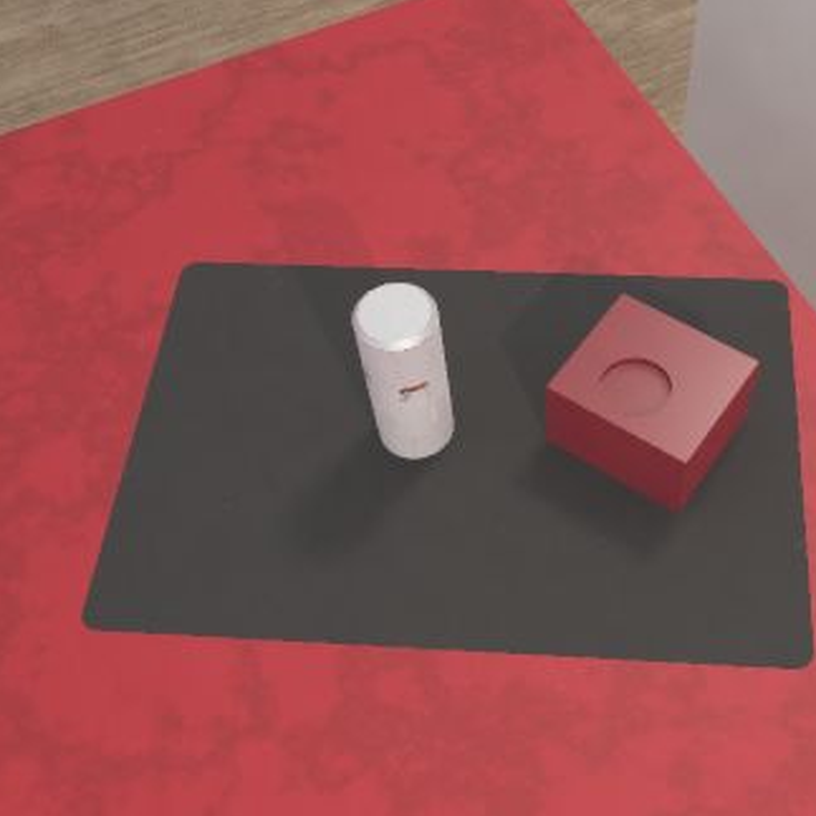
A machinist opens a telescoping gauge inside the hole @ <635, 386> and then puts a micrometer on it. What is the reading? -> ~1.9in
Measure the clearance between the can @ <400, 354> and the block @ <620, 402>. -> ~2.6in
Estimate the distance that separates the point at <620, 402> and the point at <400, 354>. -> ~6.0in
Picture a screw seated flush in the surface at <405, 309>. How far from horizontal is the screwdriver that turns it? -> ~90 degrees
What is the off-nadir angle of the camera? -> ~34 degrees
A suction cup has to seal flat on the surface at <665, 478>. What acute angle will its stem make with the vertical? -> ~90 degrees
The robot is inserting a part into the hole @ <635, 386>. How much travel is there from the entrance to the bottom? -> ~0.2in
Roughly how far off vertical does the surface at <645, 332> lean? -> ~90 degrees
